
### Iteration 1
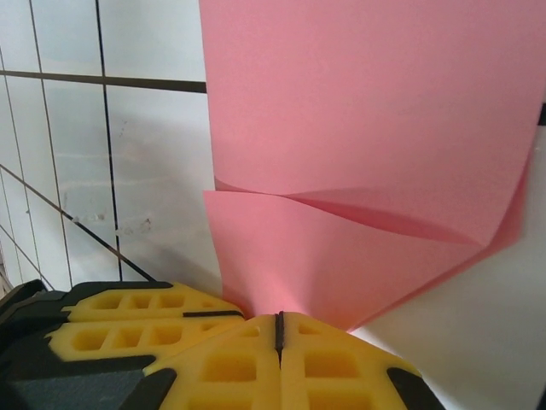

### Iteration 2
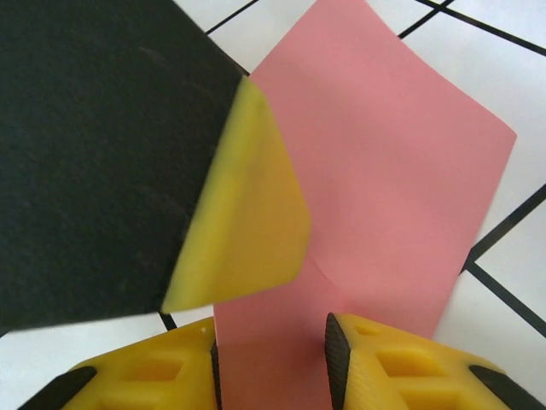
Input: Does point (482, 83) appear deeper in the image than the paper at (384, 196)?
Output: yep
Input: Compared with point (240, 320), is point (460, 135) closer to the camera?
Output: nope
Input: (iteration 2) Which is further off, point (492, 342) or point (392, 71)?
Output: point (392, 71)
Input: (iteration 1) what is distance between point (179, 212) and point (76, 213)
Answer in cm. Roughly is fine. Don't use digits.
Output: fourteen centimetres
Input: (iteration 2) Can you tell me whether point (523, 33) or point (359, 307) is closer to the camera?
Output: point (359, 307)
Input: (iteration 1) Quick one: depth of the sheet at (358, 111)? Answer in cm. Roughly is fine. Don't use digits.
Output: eight centimetres
